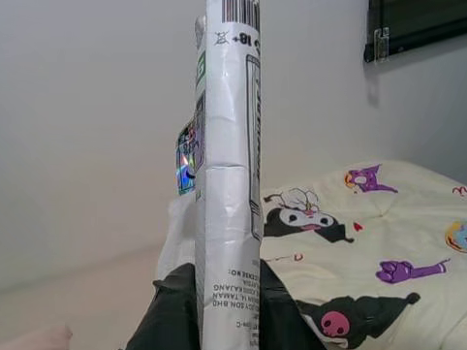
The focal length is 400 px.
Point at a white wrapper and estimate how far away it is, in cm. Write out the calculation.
Position in the image: (228, 238)
Edge pixels: (197, 232), (261, 232)
Size in the image = 261 - 197 = 64 px
Physical size ≈ 1.2 cm
Depth = focal length * physical size / size in the image = 400 * 1.2 / 64 = 7.5 cm
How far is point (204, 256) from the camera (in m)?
0.07
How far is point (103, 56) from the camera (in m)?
0.84
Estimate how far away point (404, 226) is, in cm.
82.7
